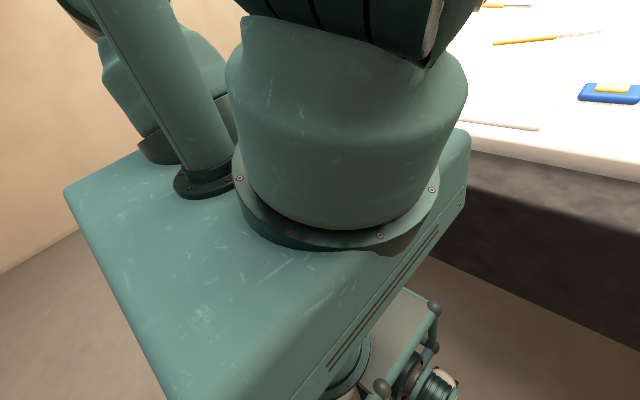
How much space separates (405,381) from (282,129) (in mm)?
593

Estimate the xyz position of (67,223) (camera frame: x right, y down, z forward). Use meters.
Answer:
(-1.752, 0.163, 2.037)

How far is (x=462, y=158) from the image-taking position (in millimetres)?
264

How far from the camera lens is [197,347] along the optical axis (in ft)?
0.521

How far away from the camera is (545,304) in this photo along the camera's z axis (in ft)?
1.927

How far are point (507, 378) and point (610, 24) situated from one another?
1.124m

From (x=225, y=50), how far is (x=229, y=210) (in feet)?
8.557

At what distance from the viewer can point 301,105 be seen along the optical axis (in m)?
0.132

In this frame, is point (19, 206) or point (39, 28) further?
point (19, 206)

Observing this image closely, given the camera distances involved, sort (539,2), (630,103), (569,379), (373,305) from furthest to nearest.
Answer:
1. (539,2)
2. (569,379)
3. (630,103)
4. (373,305)

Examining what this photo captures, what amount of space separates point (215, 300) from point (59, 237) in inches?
100.20

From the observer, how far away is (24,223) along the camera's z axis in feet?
6.159

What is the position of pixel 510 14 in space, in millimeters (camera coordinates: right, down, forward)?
(791, -770, 1219)

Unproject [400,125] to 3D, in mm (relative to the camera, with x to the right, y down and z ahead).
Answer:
(37, -34, 134)

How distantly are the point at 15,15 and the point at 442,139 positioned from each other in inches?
95.55

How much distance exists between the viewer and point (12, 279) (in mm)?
1808

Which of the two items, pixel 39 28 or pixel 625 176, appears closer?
pixel 625 176

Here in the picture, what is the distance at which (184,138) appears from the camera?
0.253m

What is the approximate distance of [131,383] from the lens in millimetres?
1133

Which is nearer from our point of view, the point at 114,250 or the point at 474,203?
the point at 114,250

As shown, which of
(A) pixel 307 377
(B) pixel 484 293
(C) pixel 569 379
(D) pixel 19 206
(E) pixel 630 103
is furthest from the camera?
(D) pixel 19 206

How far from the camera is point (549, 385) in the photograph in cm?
85.4

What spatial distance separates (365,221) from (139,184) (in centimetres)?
27.0
